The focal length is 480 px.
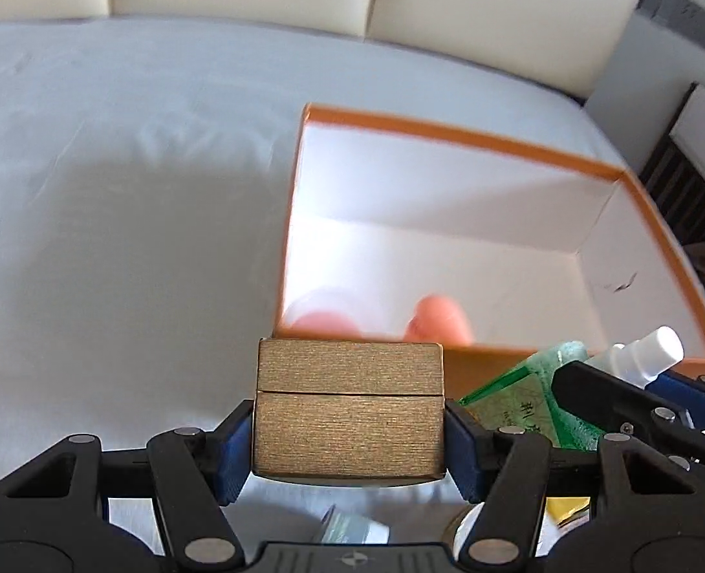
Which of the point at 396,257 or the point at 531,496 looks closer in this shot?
the point at 531,496

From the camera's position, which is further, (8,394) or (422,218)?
(422,218)

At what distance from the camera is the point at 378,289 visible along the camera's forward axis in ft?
1.271

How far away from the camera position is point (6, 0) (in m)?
0.625

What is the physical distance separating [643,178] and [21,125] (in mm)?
1261

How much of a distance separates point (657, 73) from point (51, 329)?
1139 millimetres

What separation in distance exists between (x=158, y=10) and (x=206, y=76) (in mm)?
274

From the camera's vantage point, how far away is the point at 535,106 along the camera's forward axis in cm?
72.6

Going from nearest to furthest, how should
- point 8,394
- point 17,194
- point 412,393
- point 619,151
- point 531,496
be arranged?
point 531,496
point 412,393
point 8,394
point 17,194
point 619,151

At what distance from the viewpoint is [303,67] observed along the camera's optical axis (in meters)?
0.647

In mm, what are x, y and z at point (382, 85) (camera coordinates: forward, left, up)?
(650, -43, 286)

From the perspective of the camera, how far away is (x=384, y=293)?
0.386 metres

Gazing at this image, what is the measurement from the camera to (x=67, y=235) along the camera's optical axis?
1.196ft

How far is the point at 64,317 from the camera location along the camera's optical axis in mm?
313

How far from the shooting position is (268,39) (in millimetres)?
702

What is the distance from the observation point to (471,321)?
382 mm

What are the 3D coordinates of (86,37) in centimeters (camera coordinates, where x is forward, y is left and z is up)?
(64.2, 44.4, 41.8)

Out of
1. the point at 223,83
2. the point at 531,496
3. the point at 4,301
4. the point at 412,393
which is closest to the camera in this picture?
the point at 531,496

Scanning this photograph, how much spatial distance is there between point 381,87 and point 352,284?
1.248ft

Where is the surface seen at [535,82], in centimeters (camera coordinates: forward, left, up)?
(80.8, -34.3, 38.4)

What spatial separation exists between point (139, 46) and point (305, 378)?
0.711 m

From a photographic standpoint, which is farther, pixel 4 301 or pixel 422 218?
pixel 422 218

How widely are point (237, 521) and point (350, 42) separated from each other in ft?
2.440
